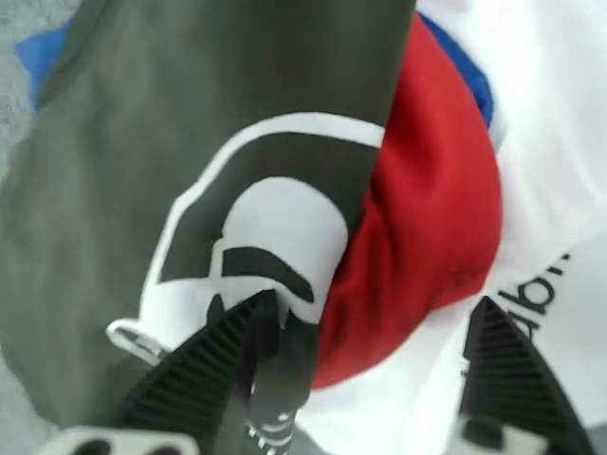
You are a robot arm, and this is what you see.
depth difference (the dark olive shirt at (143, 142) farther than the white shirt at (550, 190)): 0.039 metres.
